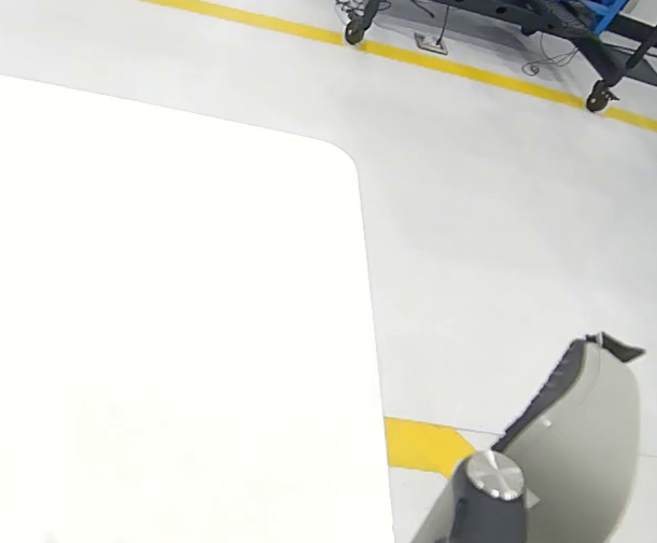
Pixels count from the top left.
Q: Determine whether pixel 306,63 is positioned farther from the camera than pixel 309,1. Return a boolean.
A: false
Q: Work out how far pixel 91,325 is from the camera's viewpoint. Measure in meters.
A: Around 0.27 metres.
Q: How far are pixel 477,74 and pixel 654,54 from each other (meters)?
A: Roughly 1.27 metres in a straight line.
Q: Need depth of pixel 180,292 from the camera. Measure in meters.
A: Roughly 0.31 metres.
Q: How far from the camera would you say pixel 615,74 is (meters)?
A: Around 2.05 metres.
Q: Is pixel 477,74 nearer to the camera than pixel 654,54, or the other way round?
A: It's pixel 477,74.
